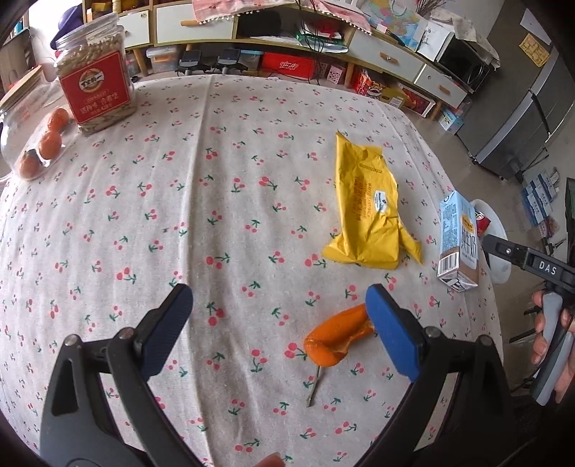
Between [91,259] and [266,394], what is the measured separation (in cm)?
17.6

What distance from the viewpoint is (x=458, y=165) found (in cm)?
99.9

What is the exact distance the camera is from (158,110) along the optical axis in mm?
226

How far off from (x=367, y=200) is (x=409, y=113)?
139.0 centimetres

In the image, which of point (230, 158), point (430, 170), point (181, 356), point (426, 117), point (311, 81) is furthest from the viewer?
point (426, 117)

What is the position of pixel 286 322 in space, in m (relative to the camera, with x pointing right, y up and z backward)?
(0.007, -0.072, -0.154)

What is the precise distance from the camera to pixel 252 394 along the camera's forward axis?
0.123 metres

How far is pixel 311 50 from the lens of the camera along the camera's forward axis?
784 mm

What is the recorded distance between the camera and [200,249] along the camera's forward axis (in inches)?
6.43

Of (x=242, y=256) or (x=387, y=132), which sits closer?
(x=242, y=256)

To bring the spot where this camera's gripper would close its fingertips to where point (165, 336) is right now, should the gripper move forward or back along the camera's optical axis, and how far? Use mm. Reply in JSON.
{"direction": "back", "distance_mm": 54}

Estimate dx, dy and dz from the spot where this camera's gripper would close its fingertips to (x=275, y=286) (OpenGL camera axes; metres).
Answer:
(-0.002, -0.012, -0.036)

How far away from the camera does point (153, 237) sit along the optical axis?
15.8 centimetres

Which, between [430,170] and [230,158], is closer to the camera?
[230,158]

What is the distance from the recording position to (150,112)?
222mm

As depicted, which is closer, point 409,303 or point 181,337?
point 181,337

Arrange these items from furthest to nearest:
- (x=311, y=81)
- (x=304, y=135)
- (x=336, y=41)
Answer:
(x=311, y=81)
(x=336, y=41)
(x=304, y=135)

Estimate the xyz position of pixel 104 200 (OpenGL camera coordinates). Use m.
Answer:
(-0.164, 0.024, -0.162)

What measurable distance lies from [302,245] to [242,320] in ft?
0.262

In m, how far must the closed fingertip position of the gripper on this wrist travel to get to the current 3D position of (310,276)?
0.052

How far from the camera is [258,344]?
0.143 metres

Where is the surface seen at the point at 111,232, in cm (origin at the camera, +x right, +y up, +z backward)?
(-14.3, -0.6, -15.1)

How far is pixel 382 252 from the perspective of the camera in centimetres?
18.1

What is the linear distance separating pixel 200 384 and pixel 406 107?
64.15 inches

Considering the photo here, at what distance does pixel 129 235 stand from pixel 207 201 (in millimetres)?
75

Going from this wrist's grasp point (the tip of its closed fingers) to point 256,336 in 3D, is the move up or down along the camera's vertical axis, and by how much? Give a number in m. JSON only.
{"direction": "down", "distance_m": 0.044}

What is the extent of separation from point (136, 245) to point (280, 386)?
0.155 meters
